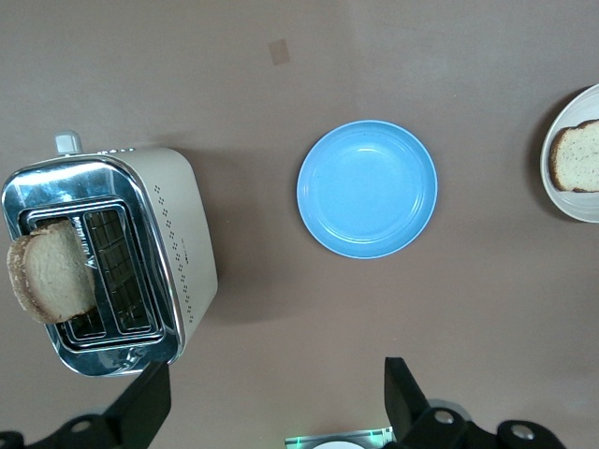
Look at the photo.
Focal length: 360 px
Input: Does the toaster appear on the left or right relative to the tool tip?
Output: left
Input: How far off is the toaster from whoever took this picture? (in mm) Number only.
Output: 361
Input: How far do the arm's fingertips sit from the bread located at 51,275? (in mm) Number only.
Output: 312
